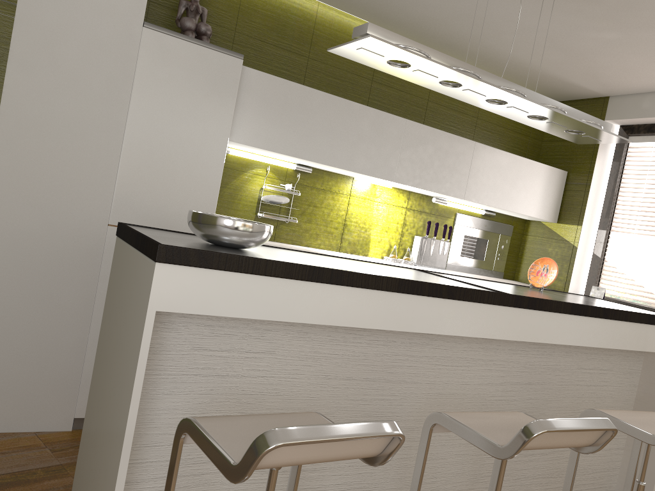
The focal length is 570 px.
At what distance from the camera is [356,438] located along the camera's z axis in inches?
49.0

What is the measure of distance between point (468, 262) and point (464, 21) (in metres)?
1.95

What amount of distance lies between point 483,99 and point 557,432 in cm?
158

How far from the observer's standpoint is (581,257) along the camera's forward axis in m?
4.55

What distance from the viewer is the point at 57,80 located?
264cm

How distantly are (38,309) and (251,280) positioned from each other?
149 cm

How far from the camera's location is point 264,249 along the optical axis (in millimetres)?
2310

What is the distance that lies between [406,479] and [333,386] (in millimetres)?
632

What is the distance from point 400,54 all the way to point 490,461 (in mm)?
1945

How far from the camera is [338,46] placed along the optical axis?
229 centimetres

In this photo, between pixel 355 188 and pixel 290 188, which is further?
pixel 355 188

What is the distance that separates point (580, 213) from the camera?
4532 mm

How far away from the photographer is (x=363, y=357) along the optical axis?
230cm

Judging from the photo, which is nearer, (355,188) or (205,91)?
(205,91)

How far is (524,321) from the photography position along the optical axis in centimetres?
244

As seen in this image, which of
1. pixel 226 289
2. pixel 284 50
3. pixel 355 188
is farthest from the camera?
pixel 355 188

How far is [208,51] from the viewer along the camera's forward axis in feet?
9.72

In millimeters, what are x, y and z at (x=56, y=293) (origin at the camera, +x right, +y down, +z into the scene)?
(-1316, 235, 2755)

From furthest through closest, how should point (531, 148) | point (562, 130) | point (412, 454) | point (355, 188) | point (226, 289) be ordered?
1. point (531, 148)
2. point (355, 188)
3. point (562, 130)
4. point (412, 454)
5. point (226, 289)

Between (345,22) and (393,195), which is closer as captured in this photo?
(345,22)

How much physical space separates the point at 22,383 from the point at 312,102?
218 centimetres

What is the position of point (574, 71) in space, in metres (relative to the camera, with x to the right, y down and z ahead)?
(1.76, -1.24, 4.04)

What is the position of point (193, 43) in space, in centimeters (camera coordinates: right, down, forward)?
(-69, -104, 292)
